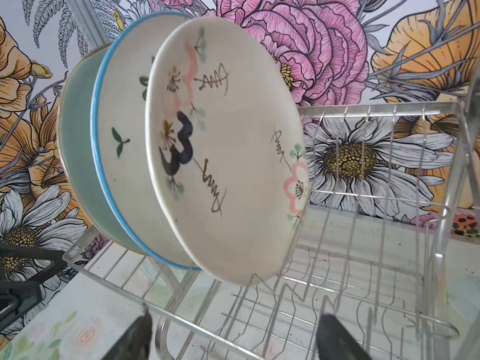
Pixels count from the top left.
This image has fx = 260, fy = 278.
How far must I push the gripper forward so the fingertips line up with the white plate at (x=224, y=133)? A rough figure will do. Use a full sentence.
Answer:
The fingertips would draw even with the white plate at (x=224, y=133) after a forward move of 15 cm.
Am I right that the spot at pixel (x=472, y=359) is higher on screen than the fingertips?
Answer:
No.
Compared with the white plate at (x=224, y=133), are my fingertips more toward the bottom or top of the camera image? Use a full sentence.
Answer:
The fingertips are closer to the bottom edge than the white plate at (x=224, y=133).
